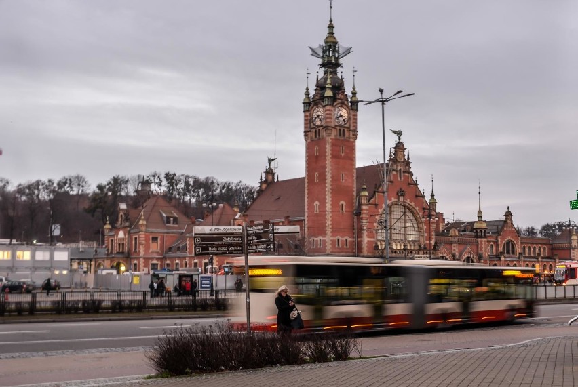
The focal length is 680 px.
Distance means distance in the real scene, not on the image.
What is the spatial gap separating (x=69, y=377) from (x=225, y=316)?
749 inches

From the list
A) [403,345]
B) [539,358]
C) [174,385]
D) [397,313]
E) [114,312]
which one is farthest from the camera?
[114,312]

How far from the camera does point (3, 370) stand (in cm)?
1488

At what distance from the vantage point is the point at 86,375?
46.3 feet

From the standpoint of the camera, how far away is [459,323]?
27.2m

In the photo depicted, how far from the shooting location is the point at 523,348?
56.5ft

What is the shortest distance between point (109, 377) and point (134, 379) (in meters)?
1.06

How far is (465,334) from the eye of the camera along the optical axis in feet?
82.1

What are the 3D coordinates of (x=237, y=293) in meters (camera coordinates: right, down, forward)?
(-1.78, 3.43, 23.27)

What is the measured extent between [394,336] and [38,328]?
13.8m

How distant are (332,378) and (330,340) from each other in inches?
111

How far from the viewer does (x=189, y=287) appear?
54.2m

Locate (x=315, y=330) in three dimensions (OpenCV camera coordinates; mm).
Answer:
(859, 4394, 21703)

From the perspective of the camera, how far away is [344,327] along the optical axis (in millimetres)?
22688

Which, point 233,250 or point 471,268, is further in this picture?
point 471,268

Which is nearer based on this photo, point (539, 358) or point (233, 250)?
point (539, 358)

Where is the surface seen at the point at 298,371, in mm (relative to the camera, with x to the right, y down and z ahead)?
(175, 3402, 12953)

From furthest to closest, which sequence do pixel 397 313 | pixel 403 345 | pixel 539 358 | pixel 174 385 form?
pixel 397 313
pixel 403 345
pixel 539 358
pixel 174 385

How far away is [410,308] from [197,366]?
543 inches

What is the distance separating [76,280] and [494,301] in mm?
59438

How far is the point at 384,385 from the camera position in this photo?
11078mm

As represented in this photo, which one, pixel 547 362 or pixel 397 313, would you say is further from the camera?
pixel 397 313

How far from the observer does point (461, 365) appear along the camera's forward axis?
13555 mm
